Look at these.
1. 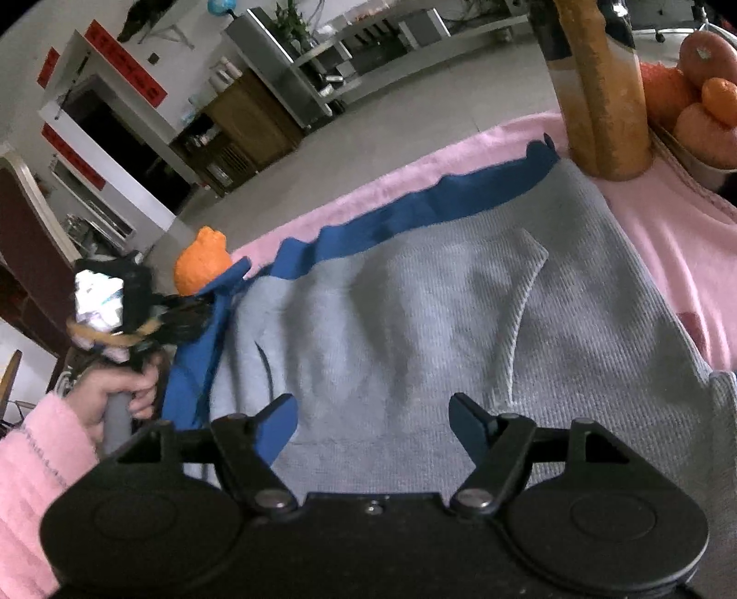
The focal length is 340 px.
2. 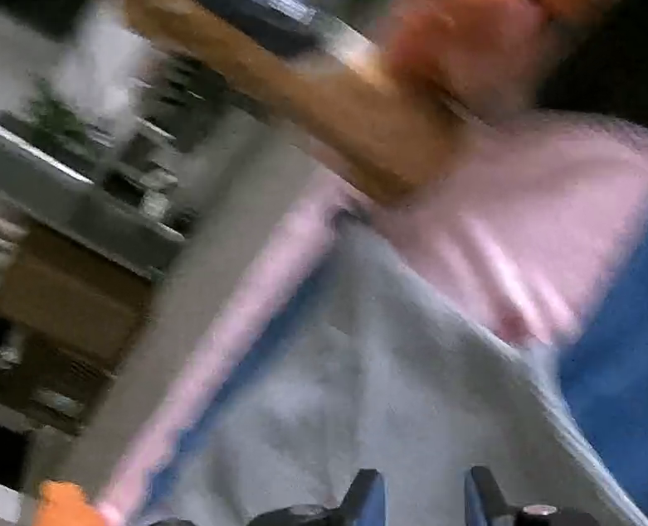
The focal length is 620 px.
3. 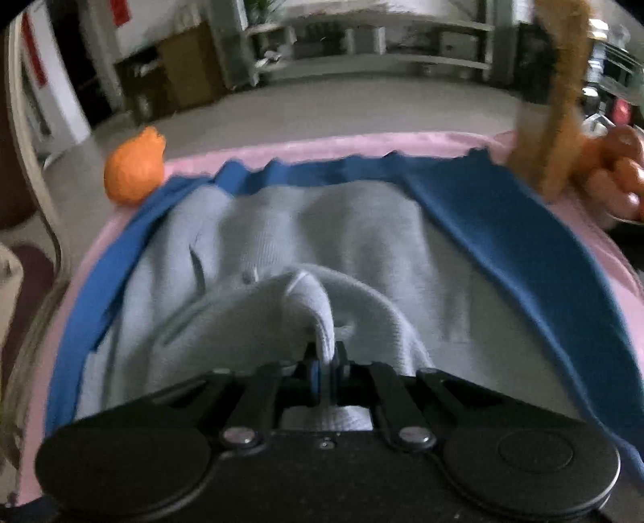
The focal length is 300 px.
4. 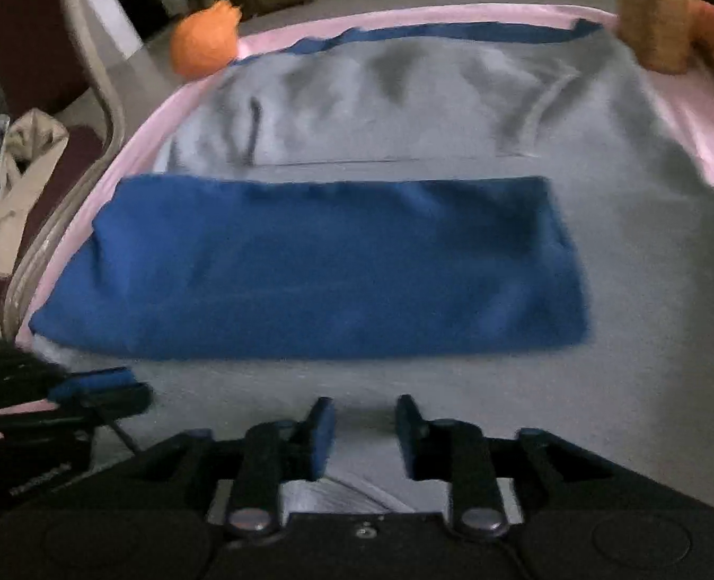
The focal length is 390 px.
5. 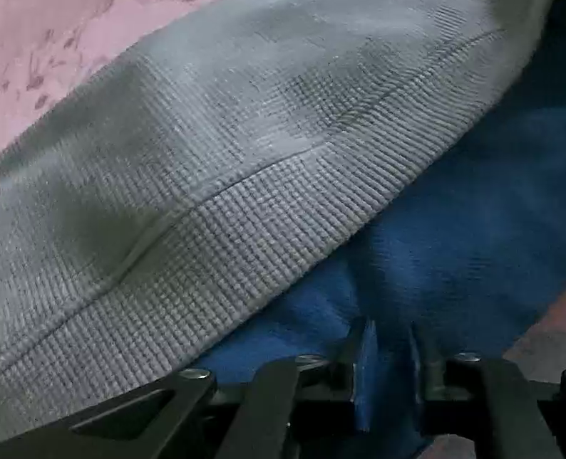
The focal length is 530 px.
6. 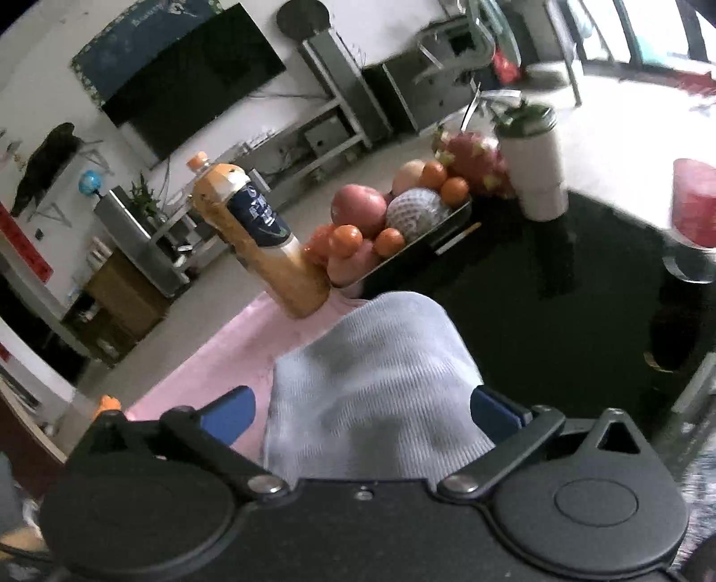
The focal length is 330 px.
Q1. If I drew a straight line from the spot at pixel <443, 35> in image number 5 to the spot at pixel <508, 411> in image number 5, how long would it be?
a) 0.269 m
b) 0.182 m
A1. b)

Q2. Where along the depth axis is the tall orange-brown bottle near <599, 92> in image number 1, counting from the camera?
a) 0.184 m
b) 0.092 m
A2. a)

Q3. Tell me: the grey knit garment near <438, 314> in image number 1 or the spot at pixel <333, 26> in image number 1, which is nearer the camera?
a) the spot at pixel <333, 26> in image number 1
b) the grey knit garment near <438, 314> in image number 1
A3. b)

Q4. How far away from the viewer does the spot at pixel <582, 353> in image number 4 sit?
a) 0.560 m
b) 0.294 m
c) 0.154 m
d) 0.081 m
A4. c)

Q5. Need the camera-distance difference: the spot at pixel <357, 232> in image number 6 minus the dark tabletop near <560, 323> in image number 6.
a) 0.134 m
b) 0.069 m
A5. a)

